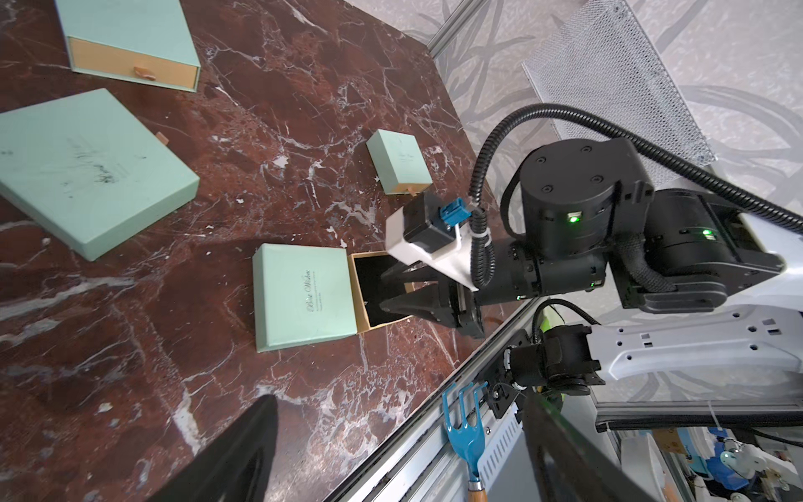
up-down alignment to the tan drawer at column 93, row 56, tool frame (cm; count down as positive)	-11.8
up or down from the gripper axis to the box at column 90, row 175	up
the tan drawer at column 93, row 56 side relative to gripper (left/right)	left
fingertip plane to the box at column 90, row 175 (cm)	14.2
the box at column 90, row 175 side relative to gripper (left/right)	left
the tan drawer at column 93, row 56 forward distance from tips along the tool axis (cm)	22.5
